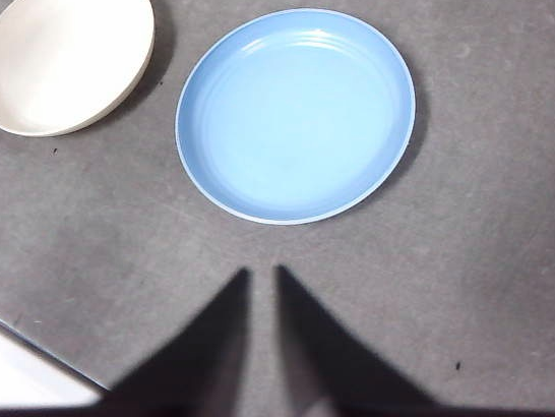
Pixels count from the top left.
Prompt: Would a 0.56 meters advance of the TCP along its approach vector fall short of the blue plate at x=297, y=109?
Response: no

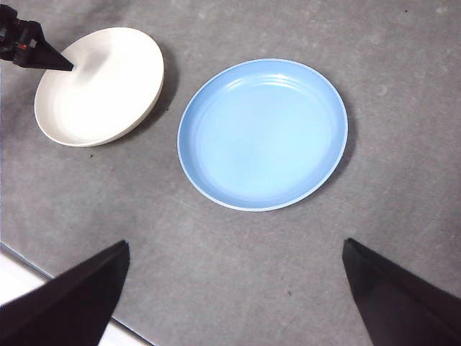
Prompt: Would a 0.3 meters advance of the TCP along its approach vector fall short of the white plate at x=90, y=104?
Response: yes

